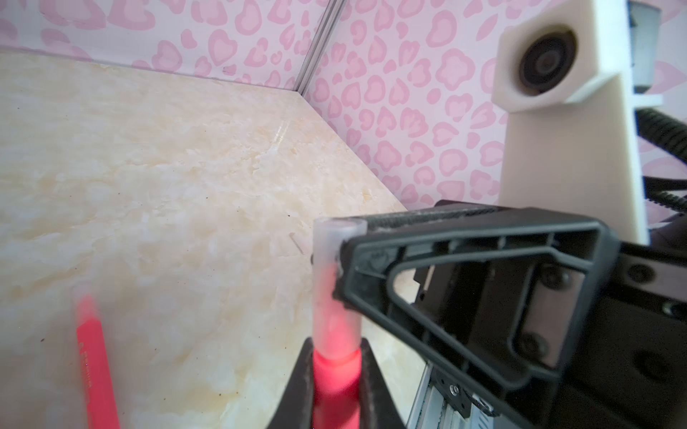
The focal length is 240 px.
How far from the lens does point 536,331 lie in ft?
0.258

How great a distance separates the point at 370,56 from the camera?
70.3 centimetres

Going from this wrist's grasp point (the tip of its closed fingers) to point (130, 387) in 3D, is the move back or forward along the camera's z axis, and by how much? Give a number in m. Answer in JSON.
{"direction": "forward", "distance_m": 0.108}

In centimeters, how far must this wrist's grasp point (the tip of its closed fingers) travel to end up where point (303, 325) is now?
24.2

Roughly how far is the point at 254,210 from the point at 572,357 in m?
0.381

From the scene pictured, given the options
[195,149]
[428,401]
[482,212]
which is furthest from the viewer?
[195,149]

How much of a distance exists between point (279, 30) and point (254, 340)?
2.321 feet

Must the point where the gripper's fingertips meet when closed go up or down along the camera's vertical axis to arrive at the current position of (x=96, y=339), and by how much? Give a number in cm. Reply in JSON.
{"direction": "down", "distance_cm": 4.8}

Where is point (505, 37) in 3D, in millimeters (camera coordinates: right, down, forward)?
(75, -73, 105)

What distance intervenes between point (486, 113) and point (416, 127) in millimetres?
168

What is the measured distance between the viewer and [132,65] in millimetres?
476

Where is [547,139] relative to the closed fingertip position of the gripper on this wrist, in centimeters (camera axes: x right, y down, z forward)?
(9.1, -8.0, 0.8)

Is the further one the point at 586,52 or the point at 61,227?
the point at 61,227

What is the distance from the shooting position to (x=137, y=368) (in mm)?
212

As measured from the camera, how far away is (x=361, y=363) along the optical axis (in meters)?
0.072

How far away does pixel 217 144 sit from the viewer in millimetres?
440

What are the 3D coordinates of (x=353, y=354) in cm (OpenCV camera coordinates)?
(0.6, 3.9, 7.1)

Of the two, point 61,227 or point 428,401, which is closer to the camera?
point 61,227

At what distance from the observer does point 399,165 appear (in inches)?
29.17

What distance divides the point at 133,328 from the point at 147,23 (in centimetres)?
51.4

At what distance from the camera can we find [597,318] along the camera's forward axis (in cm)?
7.6

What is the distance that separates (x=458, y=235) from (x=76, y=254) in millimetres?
338

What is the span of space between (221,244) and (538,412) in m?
0.332

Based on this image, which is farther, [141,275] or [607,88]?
[141,275]

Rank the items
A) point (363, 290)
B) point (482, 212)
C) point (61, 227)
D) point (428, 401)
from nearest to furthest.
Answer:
point (363, 290), point (482, 212), point (61, 227), point (428, 401)

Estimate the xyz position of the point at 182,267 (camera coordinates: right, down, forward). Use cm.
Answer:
(-17.8, 5.8, 28.3)

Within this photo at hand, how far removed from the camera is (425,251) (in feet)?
0.231
